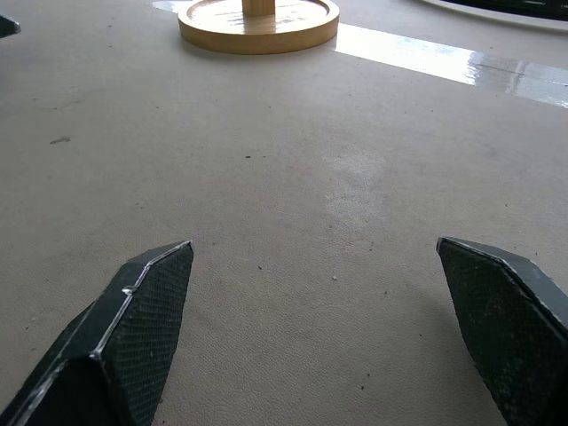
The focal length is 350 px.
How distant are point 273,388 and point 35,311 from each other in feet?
0.246

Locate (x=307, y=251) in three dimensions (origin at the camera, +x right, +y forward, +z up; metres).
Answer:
(0.009, 0.116, -0.013)

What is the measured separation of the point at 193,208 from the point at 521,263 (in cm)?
10.4

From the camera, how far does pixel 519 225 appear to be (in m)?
0.120

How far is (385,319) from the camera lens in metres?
0.098

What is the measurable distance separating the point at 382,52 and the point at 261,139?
129 millimetres

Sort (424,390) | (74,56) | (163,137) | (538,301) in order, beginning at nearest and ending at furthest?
(538,301) < (424,390) < (163,137) < (74,56)

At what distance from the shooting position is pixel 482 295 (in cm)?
7.7

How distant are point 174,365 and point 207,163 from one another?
8.7 cm

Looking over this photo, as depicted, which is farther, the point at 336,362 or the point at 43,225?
the point at 43,225

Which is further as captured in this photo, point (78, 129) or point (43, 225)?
point (78, 129)

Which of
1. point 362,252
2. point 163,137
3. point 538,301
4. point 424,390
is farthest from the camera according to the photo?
point 163,137

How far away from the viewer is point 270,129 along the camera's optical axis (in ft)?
0.560

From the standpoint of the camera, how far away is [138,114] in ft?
0.611

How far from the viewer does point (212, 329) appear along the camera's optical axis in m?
0.097

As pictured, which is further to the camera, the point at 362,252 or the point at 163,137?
the point at 163,137

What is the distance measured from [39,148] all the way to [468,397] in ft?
0.647

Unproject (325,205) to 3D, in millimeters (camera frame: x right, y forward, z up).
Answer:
(17, 132, 3)

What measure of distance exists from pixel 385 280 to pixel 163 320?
2.58 inches

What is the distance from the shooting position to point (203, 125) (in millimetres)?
176

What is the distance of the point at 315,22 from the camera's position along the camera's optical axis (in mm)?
248

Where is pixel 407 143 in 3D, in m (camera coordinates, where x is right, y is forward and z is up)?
(0.058, 0.158, 0.032)

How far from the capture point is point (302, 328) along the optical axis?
0.097m
